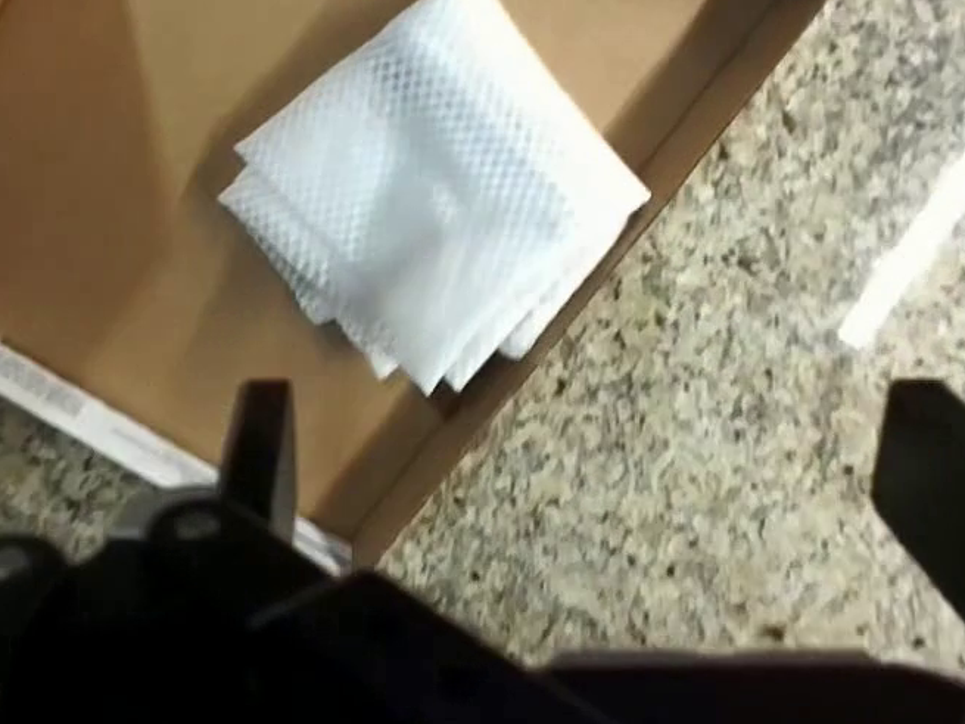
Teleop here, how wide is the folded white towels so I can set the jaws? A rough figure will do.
7 inches
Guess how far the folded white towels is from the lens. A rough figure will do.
21 inches
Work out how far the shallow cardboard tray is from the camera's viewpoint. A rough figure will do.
21 inches
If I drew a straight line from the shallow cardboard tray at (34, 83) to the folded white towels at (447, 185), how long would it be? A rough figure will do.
8 inches
